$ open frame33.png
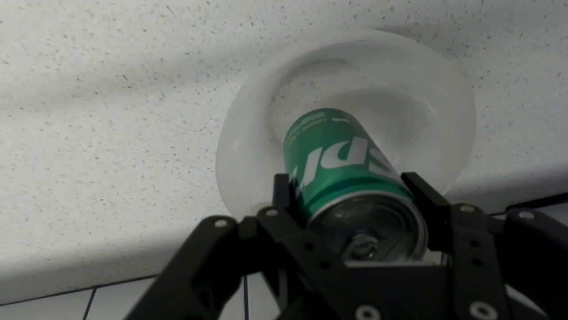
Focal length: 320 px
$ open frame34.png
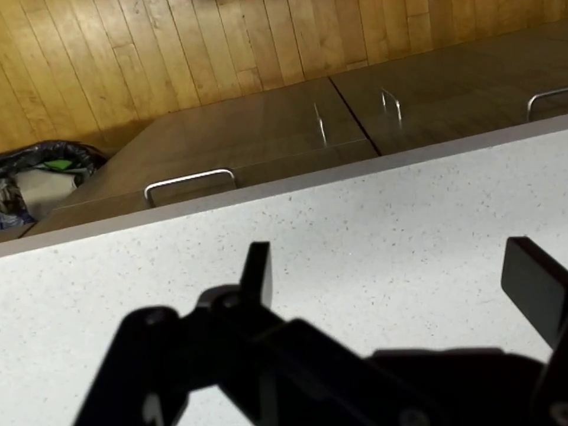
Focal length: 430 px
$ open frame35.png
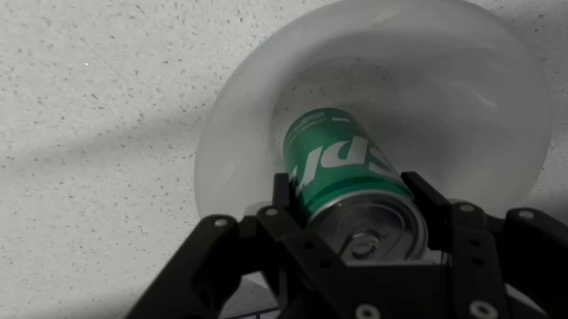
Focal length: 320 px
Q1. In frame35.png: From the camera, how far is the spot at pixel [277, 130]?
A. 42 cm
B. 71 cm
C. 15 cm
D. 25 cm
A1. D

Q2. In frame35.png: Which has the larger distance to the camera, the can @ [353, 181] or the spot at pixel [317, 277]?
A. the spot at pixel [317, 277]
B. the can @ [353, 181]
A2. B

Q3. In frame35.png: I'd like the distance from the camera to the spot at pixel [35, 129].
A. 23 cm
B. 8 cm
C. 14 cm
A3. A

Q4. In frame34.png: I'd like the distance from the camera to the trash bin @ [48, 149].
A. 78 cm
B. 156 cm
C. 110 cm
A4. A

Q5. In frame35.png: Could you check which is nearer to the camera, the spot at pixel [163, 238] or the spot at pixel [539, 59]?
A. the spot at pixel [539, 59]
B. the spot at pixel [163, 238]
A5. A

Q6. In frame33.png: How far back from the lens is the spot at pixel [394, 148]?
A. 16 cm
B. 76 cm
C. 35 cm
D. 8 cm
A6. C

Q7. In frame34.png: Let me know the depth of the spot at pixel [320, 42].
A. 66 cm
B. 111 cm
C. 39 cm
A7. B

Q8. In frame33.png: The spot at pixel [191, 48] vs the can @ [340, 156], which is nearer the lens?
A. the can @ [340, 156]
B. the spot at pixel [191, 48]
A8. A

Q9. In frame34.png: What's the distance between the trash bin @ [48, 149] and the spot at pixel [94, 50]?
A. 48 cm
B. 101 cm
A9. A

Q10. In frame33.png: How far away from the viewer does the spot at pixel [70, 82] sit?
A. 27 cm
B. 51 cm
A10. A

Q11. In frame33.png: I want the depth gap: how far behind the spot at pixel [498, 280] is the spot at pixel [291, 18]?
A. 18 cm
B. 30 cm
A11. A

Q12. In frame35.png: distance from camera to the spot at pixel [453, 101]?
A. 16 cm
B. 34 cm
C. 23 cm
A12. C

